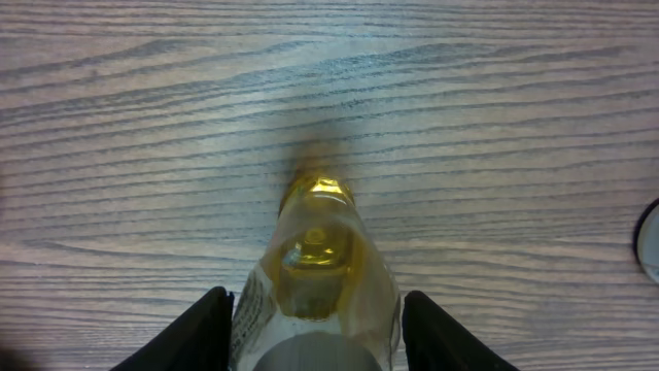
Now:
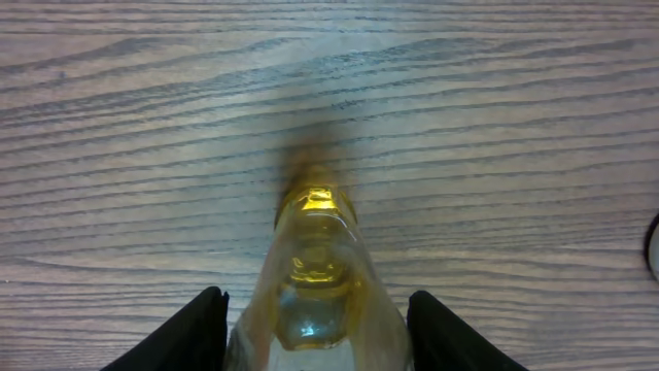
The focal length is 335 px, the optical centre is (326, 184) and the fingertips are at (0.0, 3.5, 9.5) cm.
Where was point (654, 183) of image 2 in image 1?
[641, 181]
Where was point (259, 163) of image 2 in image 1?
[273, 156]
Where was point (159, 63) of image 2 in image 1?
[183, 63]
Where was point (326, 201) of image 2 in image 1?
[334, 186]
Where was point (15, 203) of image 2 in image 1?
[47, 190]
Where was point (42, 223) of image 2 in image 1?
[71, 209]
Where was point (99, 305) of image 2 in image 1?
[120, 288]
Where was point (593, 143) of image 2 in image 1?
[584, 142]
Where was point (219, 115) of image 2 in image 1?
[237, 112]
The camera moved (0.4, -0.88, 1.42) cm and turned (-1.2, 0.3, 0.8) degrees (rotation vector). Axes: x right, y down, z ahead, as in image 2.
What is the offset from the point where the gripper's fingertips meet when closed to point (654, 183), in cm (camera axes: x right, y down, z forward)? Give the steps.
Same point in image 1: (641, 181)
Lens distortion: small
With the camera's turn undone = (641, 181) rotated by (1.2, -0.3, -0.8) degrees = (638, 170)
Shift in x = 638 − 654 = -16 px
Pixels from centre = 638 − 326 = 312 px
Depth = (focal length × move right − pixels from centre × move ahead) ÷ shift = (335 × 0.4 − 312 × 1.42) ÷ (-16) = (134 − 443.04) ÷ (-16) = -309.04 ÷ (-16) = 19.3 cm
Right of the camera ≈ 19.1 cm
Down from the camera ≈ 0.0 cm
From the fingertips = (right, down, depth) − fingertips = (19.1, 0.0, 19.3) − (0.0, 3.5, 9.5) = (19.1, -3.5, 9.8) cm
If I closed now, would that point be between the fingertips? no
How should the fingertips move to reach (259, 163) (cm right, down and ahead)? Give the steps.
Same point in image 1: (273, 156)
Lens distortion: small
With the camera's turn undone = (273, 156) rotated by (1.2, -0.3, -0.8) degrees = (271, 150)
Shift in y = 150 − 163 = -13 px
Pixels from centre = 150 − 184 = -34 px
Depth = (focal length × move down − pixels from centre × move ahead) ÷ shift = (335 × (-0.88) − (-34) × 1.42) ÷ (-13) = (-294.8 − (-48.28)) ÷ (-13) = -246.52 ÷ (-13) = 19.0 cm
Right of the camera = (x − centre x) × depth ÷ focal length = (259 − 326) × 19.0 ÷ 335 = -3.8 cm
Down from the camera = (y − centre y) × depth ÷ focal length = (163 − 184) × 19.0 ÷ 335 = -1.2 cm
From the fingertips = (right, down, depth) − fingertips = (-3.8, -1.2, 19.0) − (0.0, 3.5, 9.5) = (-3.8, -4.7, 9.5) cm
If I closed now, would that point be between the fingertips? no
